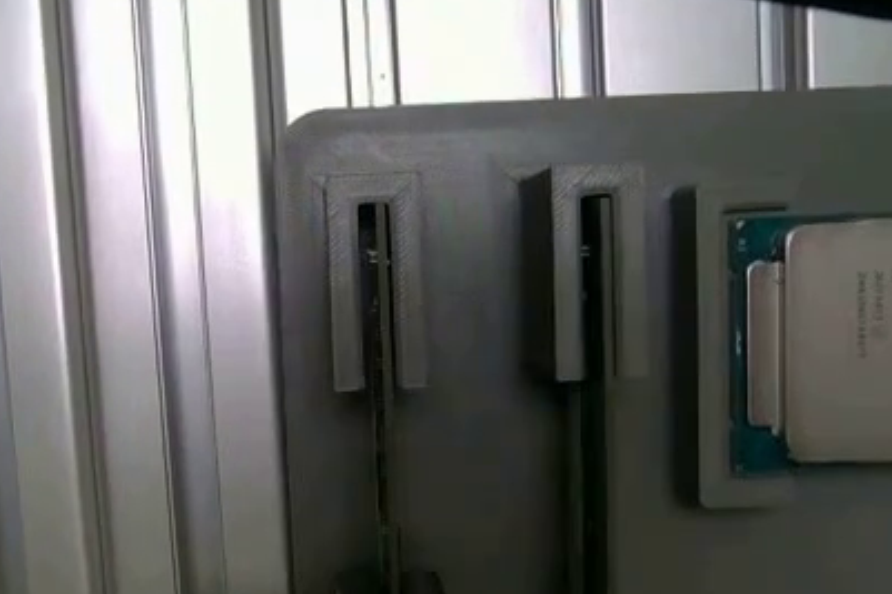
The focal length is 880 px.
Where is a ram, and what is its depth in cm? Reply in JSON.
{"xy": [379, 410], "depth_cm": 15.4}
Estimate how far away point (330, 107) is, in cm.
16.8
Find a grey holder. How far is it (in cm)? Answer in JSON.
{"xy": [477, 497], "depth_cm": 16.7}
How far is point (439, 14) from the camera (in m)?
0.167
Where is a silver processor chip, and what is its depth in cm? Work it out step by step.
Pixel: (875, 341)
Opposite edges: (889, 219), (889, 461)
Size in pixels = 461 - 219 = 242 px
Actual size ≈ 4.2 cm
Depth = focal length × actual size / size in pixels = 880 × 4.2 / 242 = 15.3 cm
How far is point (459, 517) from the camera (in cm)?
16.7
